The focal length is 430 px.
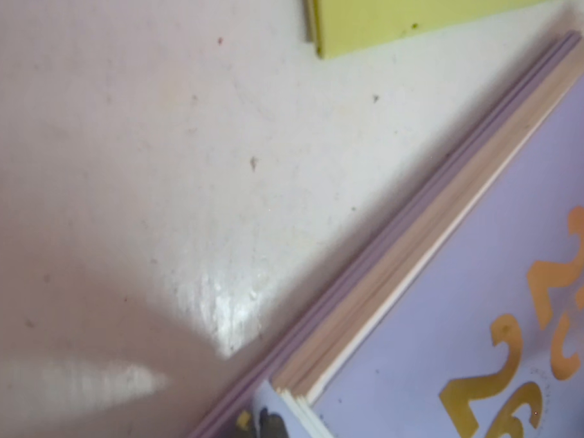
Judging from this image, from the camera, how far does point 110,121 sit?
7.0 cm

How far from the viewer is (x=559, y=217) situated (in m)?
0.143

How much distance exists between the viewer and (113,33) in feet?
0.219

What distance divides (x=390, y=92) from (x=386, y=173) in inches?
0.74

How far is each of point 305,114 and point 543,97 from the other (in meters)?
0.077

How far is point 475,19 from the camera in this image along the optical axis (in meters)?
0.115

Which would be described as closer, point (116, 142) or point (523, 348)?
point (116, 142)

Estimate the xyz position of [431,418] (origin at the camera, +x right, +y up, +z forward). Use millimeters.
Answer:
(38, -52, 128)

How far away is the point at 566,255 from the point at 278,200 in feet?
0.362

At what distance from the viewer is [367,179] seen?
10.7 cm

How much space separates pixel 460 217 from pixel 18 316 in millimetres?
99

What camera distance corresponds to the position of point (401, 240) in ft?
0.367

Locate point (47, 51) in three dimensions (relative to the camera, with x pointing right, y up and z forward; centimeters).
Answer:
(-3.8, 2.4, 6.2)

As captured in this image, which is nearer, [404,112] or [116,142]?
[116,142]

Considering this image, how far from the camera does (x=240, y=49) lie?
8.0 centimetres

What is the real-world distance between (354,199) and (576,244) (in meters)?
0.093

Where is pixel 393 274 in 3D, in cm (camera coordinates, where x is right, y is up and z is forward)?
(2.4, -1.2, 10.7)

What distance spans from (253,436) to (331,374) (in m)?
0.023

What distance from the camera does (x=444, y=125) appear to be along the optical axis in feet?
0.389

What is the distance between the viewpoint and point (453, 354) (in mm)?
127

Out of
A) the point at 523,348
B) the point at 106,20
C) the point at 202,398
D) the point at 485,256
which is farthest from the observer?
the point at 523,348

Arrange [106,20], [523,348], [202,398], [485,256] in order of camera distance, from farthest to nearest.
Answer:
[523,348], [485,256], [202,398], [106,20]

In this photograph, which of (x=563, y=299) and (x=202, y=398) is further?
(x=563, y=299)
